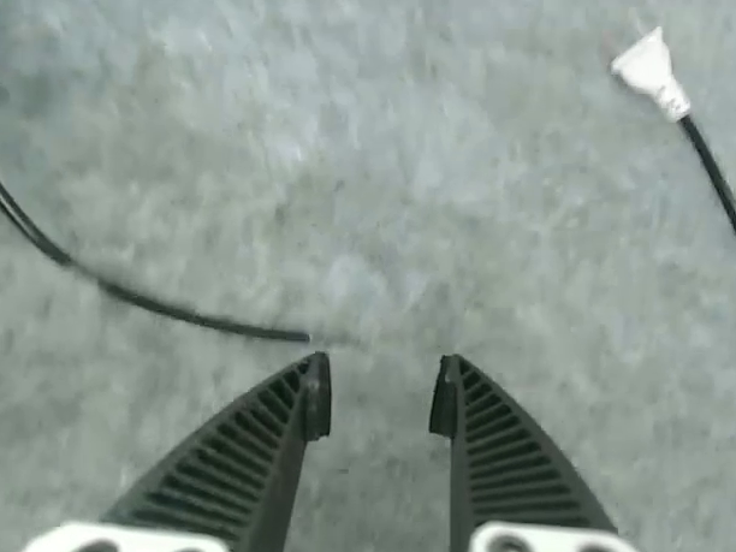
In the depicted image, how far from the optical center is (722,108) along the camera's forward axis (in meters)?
0.254

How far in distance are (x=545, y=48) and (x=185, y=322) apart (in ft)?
0.584

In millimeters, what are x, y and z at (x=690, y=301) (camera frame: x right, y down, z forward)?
(129, 10, 215)

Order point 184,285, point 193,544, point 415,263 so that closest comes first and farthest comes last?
point 193,544 < point 184,285 < point 415,263

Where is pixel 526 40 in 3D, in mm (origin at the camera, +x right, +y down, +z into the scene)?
(64, -96, 220)

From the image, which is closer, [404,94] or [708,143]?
[404,94]

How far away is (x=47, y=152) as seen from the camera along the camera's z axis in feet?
0.484

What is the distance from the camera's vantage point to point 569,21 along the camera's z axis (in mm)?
232

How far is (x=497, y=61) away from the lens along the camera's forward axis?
0.212 meters

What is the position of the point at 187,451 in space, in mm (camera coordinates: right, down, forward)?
(-31, 30, 93)

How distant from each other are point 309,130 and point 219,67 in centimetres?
3.3

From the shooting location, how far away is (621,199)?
216 millimetres

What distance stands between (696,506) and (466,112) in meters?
0.166

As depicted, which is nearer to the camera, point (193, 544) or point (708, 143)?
point (193, 544)

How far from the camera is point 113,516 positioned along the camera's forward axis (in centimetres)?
7.8

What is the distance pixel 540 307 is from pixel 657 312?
2.14 inches

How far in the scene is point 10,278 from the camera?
0.451ft

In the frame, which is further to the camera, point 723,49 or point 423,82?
point 723,49

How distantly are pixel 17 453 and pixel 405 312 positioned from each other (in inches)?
4.23

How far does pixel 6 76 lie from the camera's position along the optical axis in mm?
149

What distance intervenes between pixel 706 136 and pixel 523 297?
0.134 metres

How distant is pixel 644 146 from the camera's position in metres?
0.228

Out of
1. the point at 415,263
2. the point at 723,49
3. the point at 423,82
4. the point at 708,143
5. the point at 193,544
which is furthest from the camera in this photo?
the point at 723,49
